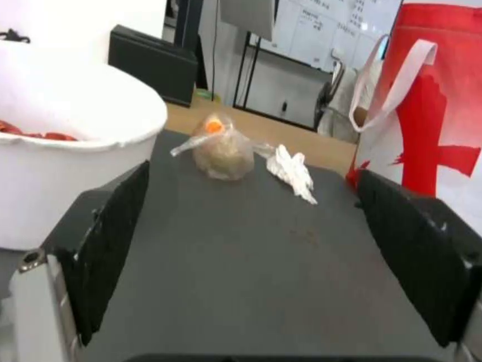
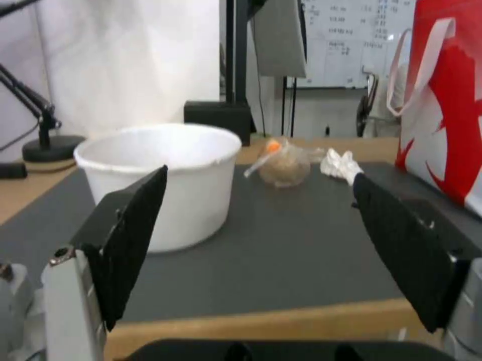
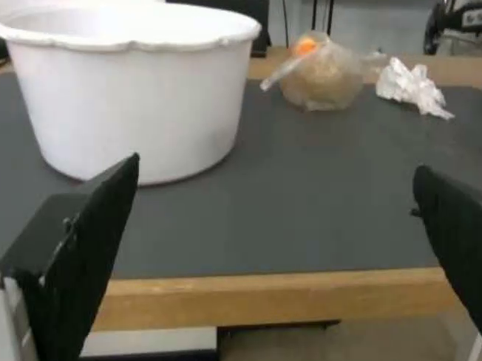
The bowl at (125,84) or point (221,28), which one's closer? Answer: The bowl at (125,84).
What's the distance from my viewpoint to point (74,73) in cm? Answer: Approx. 24.4 centimetres.
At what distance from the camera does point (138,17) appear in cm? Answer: Approx. 42.9 centimetres.
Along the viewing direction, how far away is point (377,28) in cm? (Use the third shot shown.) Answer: Approx. 319.4 centimetres.
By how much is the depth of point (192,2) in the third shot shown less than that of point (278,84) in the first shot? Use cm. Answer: 266.7 centimetres.
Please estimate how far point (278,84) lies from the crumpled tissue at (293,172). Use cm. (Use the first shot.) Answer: Approx. 299.7 centimetres.
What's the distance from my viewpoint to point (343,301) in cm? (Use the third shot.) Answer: Approx. 22.7 centimetres.
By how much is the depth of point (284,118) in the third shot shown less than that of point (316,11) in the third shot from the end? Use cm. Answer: 250.8 centimetres.
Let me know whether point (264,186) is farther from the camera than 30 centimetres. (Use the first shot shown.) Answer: Yep.
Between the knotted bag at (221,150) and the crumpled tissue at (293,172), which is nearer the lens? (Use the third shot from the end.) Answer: The knotted bag.
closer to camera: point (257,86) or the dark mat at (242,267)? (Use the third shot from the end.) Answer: The dark mat at (242,267).
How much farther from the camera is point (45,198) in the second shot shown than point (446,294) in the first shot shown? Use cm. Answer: 33.9 centimetres.
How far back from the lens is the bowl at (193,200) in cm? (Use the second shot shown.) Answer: Approx. 29.0 centimetres.
